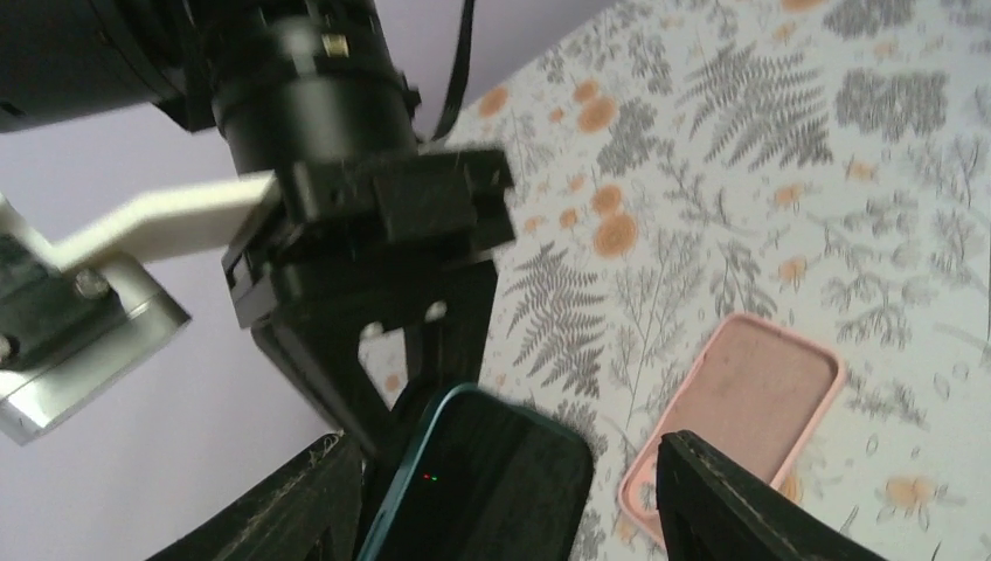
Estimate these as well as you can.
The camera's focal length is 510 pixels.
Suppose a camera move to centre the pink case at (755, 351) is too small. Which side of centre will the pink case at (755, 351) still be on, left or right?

Right.

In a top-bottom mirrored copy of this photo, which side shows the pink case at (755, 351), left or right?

Right.

